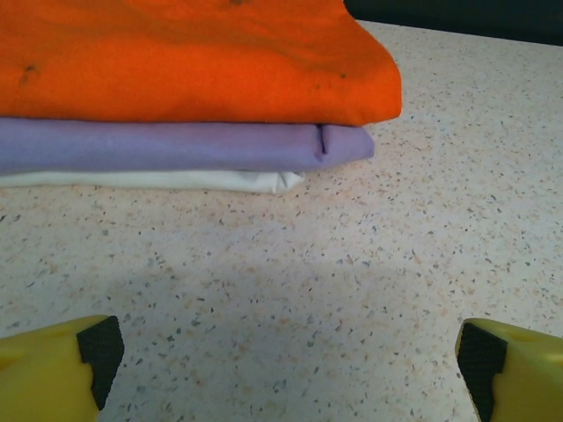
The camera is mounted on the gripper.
the cloth at pixel (33, 144) left-right relation to gripper:
Left
fingers to the cloth at pixel (33, 144) forward along the gripper's pointing direction:
8.8cm
vertical aim offset for the cloth at pixel (33, 144), gripper frame:
Up by 2.8cm
